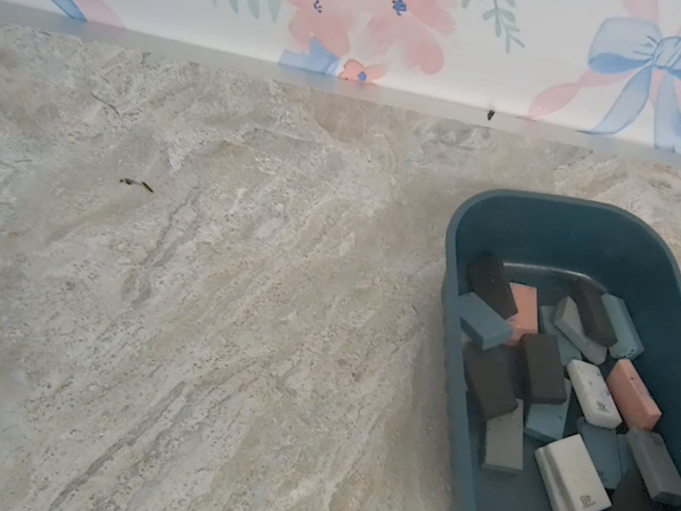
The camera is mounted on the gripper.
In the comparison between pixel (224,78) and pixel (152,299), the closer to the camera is pixel (152,299).
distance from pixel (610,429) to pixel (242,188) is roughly 0.30 m
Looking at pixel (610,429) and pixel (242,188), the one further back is pixel (242,188).
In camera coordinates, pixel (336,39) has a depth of 0.53 m.
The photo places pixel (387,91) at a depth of 0.54 m.
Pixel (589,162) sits 0.51 m from the camera.
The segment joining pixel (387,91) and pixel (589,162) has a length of 0.19 m.
